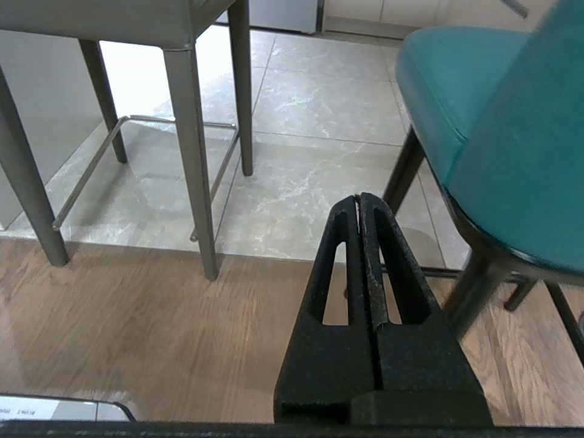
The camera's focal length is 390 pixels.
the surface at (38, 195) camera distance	0.835 metres
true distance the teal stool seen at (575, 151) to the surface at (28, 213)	0.947 metres
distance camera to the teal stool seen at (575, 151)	0.225 metres
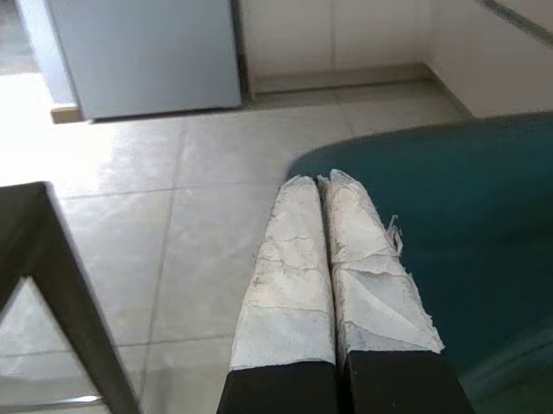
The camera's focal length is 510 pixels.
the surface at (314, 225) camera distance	0.116 metres
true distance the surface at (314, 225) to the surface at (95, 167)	1.732 metres
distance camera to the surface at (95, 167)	1.725 metres
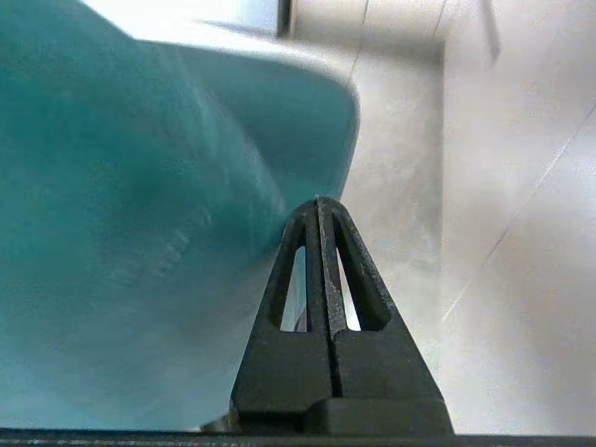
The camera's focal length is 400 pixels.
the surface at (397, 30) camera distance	1.790 metres
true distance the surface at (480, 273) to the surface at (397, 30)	1.494 metres
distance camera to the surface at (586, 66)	0.472 metres
